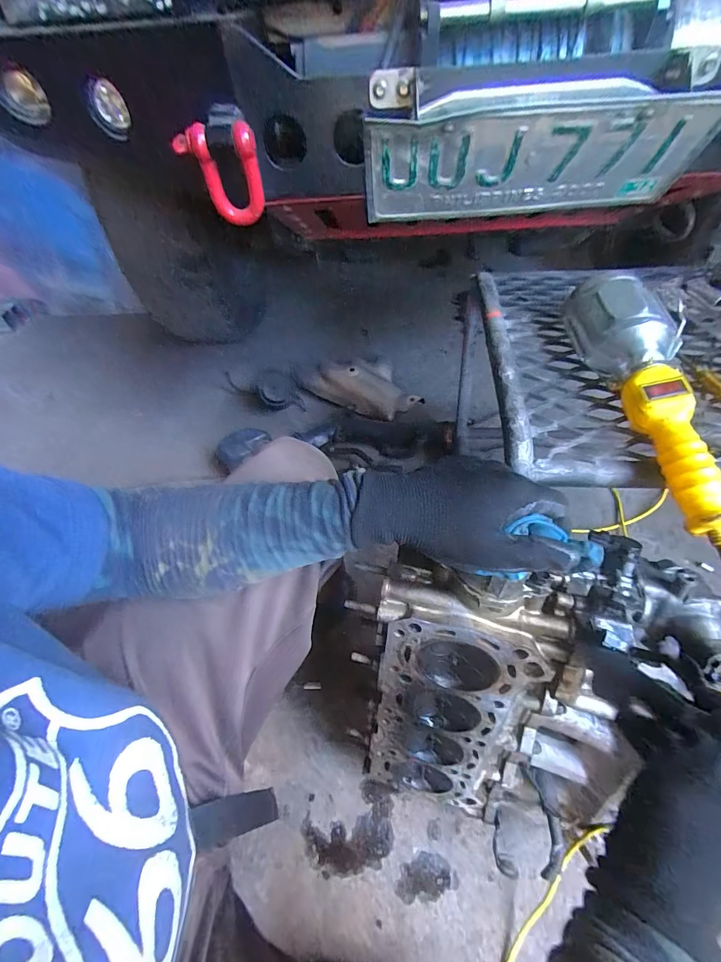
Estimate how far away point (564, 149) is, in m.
0.476
